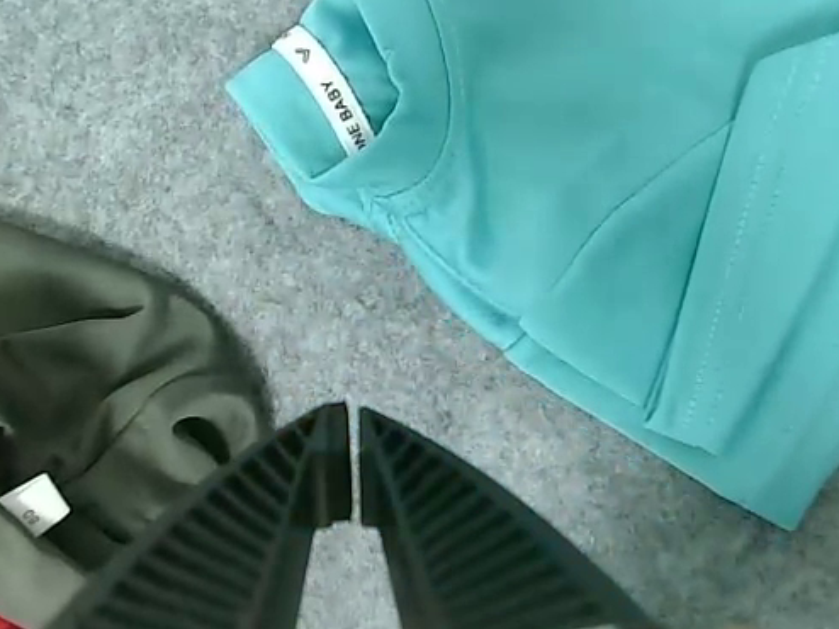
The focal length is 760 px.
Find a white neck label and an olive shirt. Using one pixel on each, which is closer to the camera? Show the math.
White neck label: pixel (321, 89), depth: about 21.7 cm
Olive shirt: pixel (26, 345), depth: about 25.0 cm
Depths: 21.7 < 25.0
Answer: white neck label
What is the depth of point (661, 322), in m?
0.234
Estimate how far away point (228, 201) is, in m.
0.259
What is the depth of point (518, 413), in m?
0.244
